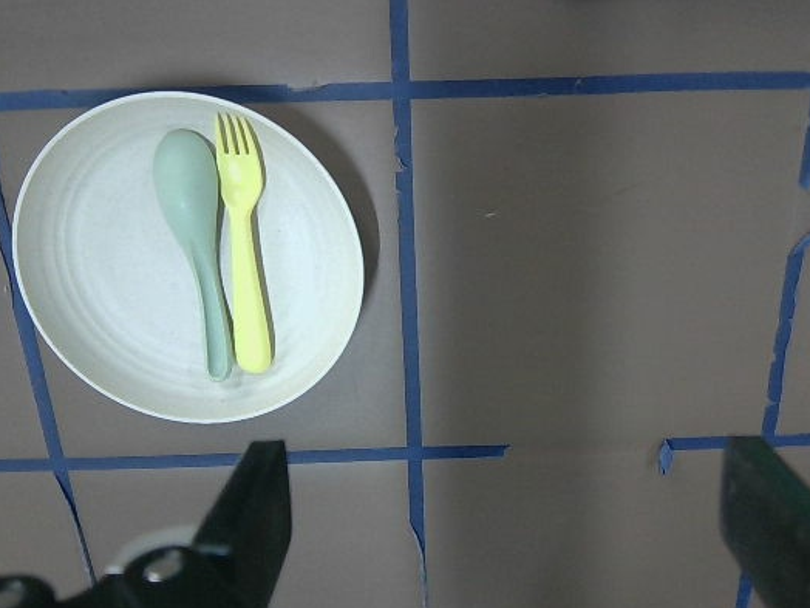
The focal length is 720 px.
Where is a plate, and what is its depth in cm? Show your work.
Position in the image: (98, 273)
Edges: (13, 257), (362, 257)
Size in the image = 362 - 13 = 349 px
Physical size ~ 19.6 cm
Distance = focal length * physical size / size in the image = 720 * 19.6 / 349 = 40.4 cm
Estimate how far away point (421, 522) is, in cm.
50.4
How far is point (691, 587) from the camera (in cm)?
52.8
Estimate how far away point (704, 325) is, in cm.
45.9
